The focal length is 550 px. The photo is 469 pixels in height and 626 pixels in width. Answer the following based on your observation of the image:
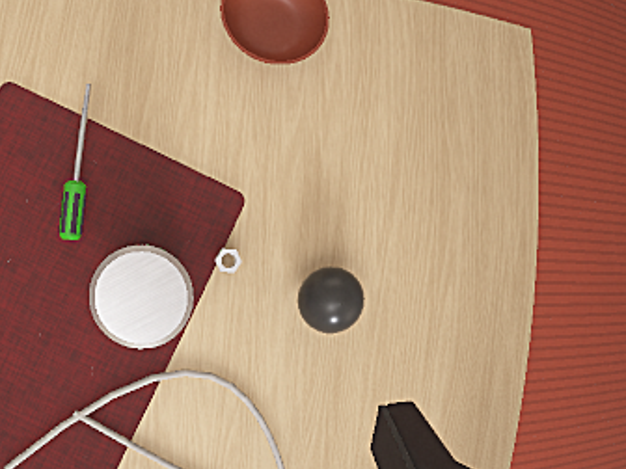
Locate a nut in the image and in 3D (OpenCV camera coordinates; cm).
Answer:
[235,263], at (-6.4, 2.4, 45.7)

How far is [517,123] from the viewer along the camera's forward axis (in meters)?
0.562

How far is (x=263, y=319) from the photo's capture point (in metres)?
0.476

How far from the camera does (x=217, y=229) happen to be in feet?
1.517

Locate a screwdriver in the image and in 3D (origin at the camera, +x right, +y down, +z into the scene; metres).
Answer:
(75, 187), at (-0.189, -0.037, 0.410)

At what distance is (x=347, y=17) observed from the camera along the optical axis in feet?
1.660

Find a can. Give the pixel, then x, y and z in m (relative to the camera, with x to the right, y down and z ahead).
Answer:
(140,296), at (-0.105, 0.039, 0.326)

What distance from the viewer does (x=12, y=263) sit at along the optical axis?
41.0cm

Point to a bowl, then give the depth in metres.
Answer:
(274, 13), 0.480 metres

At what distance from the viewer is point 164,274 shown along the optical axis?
0.331 meters

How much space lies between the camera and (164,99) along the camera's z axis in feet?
1.486

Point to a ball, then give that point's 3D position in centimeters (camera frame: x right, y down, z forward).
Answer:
[330,300], at (1.5, 5.2, 43.6)
